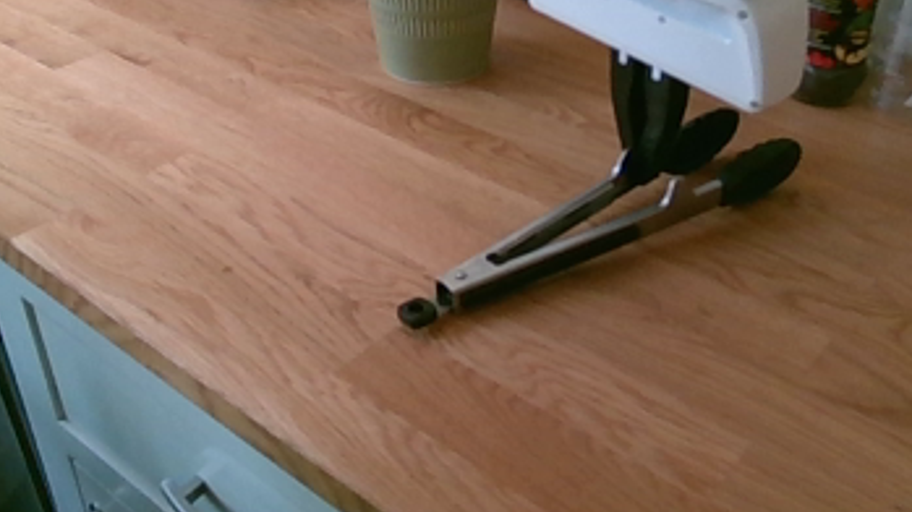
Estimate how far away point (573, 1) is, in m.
0.657
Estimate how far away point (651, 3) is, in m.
0.606
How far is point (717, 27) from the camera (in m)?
0.574
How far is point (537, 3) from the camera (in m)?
0.688
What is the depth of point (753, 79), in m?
0.561
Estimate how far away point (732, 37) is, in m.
0.565
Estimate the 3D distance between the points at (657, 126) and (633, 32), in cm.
6.5
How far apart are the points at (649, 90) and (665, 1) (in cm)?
6.7
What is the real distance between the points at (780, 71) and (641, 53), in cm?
9.4
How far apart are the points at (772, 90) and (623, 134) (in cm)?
13.8
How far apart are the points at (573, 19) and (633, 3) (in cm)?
5.8
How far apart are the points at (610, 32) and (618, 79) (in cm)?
3.7
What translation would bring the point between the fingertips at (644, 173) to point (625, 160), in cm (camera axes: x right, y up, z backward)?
-1.3, 0.9, 0.6
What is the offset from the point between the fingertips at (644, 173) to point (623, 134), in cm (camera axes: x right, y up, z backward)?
-1.6, 2.6, 1.5
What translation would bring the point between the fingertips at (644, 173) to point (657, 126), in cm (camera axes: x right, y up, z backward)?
0.1, 3.0, 4.4
